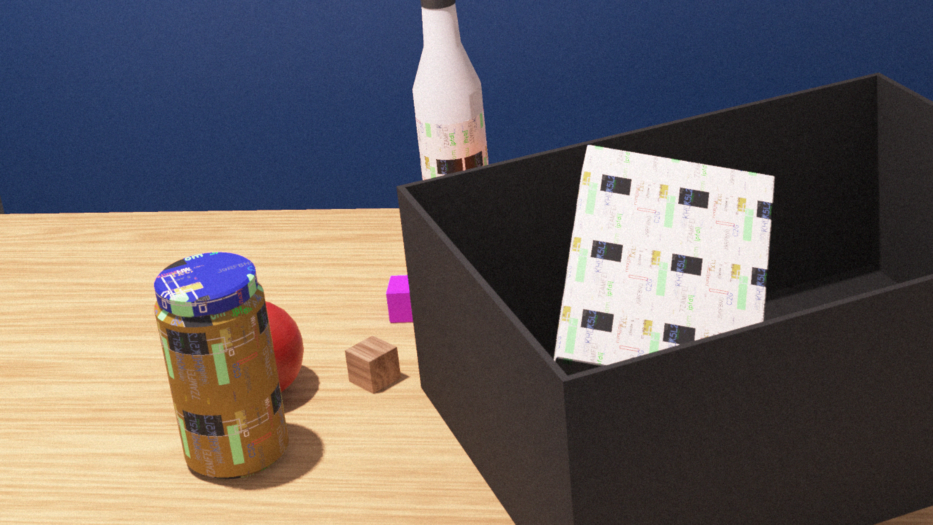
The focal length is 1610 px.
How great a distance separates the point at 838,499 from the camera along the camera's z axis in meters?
1.016

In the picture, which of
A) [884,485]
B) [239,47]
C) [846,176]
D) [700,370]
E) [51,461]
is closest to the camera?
[700,370]

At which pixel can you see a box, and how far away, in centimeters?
[661,257], 104.7 centimeters

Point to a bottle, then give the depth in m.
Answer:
[447,97], 1.383 m

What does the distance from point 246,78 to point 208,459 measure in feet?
2.268

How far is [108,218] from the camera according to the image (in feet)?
5.123

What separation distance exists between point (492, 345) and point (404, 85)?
2.420ft

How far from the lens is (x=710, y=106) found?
5.483ft

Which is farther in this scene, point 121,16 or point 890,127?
point 121,16

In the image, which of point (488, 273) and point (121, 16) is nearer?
point (488, 273)

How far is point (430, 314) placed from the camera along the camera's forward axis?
45.35 inches

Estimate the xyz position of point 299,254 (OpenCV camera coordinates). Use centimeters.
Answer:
(-15.1, -0.7, 145.4)

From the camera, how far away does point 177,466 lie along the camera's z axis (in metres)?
1.169

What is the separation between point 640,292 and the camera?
1.033m

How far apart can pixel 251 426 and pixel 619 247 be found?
29.0 cm

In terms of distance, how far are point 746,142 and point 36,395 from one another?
1.939 feet

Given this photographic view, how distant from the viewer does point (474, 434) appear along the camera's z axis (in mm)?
1114

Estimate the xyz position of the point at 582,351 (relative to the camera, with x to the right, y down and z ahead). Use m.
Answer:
(0.072, 0.056, 1.008)

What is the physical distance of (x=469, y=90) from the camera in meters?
1.389
